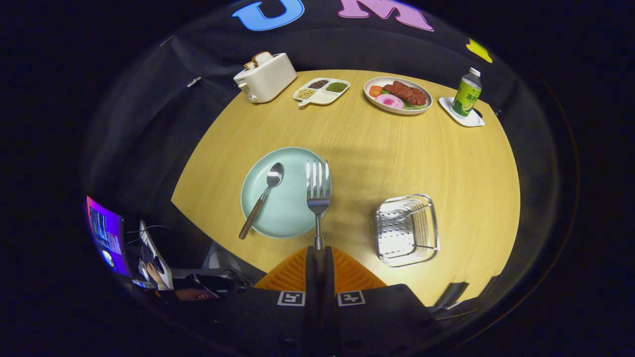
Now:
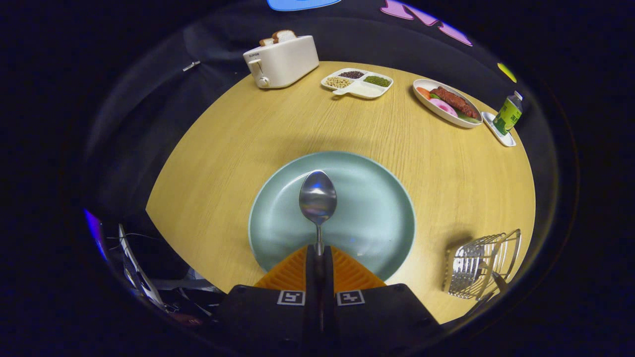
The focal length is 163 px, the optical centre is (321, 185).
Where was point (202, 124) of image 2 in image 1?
[212, 133]
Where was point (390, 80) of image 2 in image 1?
[347, 84]
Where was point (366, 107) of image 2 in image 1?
[322, 112]
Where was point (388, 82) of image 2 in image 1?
[345, 86]
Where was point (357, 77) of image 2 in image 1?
[321, 86]
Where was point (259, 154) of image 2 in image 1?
[251, 153]
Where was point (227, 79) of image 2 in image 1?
[228, 91]
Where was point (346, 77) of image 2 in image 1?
[312, 88]
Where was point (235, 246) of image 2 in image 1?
[235, 211]
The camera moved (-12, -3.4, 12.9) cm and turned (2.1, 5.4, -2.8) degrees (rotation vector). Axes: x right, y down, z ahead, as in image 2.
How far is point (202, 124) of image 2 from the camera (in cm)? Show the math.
In image 1: (212, 133)
Lens distortion: too large to triangulate
Estimated depth ≈ 38.2 cm
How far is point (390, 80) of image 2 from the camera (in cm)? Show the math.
In image 1: (347, 84)
Lens distortion: too large to triangulate
Estimated depth ≈ 31.5 cm
